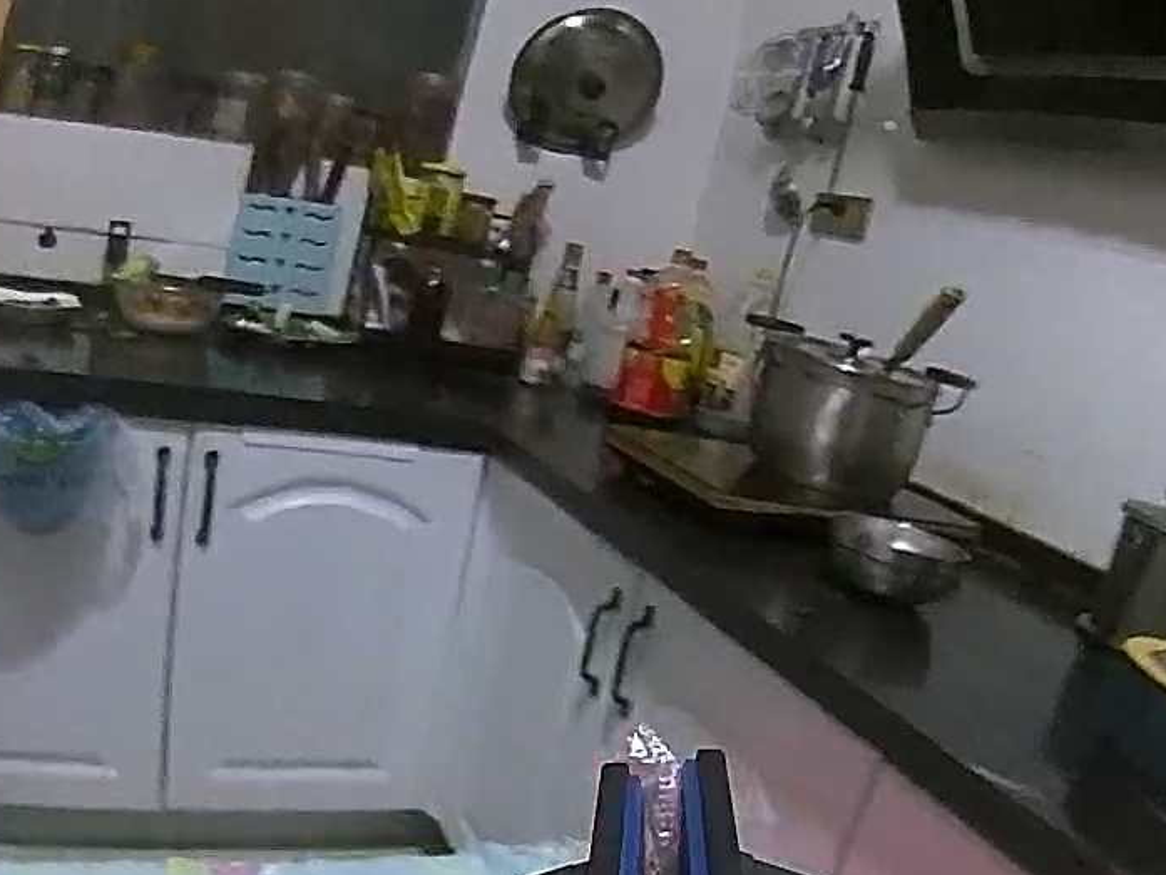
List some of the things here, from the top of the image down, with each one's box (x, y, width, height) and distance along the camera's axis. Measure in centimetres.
1. metal pot lid: [505, 7, 159, 152], 177.8 cm
2. metal bowl: [110, 273, 119, 65], 142.6 cm
3. metal pot lid: [748, 315, 227, 75], 120.3 cm
4. stainless steel pot: [751, 321, 224, 188], 118.1 cm
5. metal pot lid: [786, 340, 191, 73], 115.2 cm
6. metal bowl: [830, 514, 140, 92], 94.9 cm

